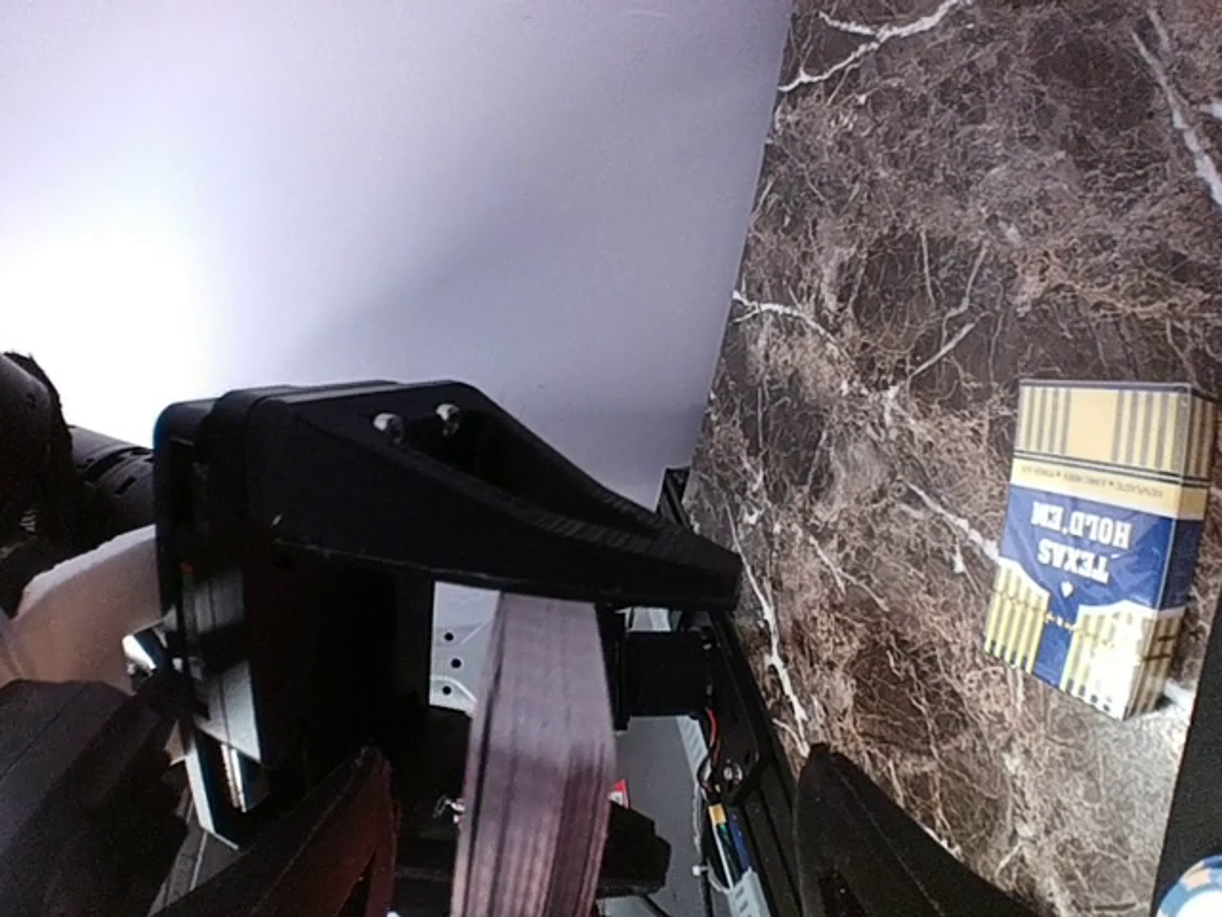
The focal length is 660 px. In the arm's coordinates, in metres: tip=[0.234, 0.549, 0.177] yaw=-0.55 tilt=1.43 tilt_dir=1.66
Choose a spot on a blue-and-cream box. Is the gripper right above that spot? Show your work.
Blue-and-cream box: at (1110, 476)
Going straight down, the gripper lands at: (1138, 710)
Error right in the image ≈ 0.009 m (measured in the arm's xy plane; from this camera angle, the point appears left of the landing spot)
Error up in the image ≈ 0.063 m
Image right, in the arm's axes = (cos(yaw), sin(yaw)) = (cos(-0.55), sin(-0.55)) = (0.853, -0.523)
Image up, in the arm's axes = (-sin(yaw), cos(yaw)) = (0.523, 0.853)
Move = error right * image right + error up * image up = 0.009 * (0.853, -0.523) + 0.063 * (0.523, 0.853) = (0.041, 0.049) m
Goal = tip + move = (0.234, 0.549) + (0.041, 0.049) = (0.275, 0.598) m
Distance to move = sqrt(0.041^2 + 0.049^2) = 0.064 m
Lined up (within 0.02 m)? 0.064 >= 0.02, so no
